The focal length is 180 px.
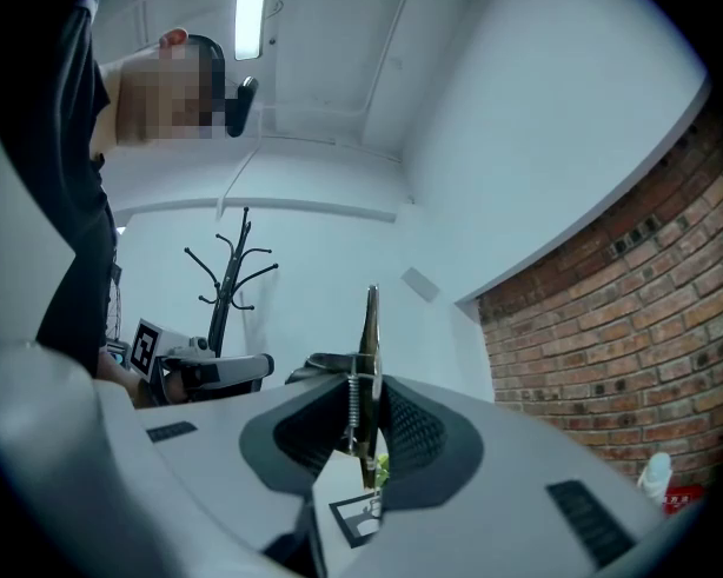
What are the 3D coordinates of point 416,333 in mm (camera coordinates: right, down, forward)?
(298, 245, 931)

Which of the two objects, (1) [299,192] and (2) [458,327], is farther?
(1) [299,192]

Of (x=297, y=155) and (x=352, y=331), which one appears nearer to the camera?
(x=352, y=331)

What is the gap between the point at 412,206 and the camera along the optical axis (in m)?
1.18

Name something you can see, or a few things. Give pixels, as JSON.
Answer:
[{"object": "blade", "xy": [369, 334]}]

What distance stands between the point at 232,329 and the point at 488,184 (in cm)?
137.7

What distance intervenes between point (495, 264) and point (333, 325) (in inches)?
30.86

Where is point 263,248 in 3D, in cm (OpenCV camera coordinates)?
(-56.9, -23.1, 93.8)

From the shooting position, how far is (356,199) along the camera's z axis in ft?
3.92

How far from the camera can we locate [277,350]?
0.75 metres

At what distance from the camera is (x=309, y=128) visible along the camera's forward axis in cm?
143.4

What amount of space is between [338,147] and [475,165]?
1.34 m

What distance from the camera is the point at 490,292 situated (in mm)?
802

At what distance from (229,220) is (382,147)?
159.6 centimetres

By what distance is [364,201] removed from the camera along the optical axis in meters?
1.20

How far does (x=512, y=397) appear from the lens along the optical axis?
58.4 centimetres

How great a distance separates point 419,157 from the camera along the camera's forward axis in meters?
1.22

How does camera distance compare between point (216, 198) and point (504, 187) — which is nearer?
point (504, 187)
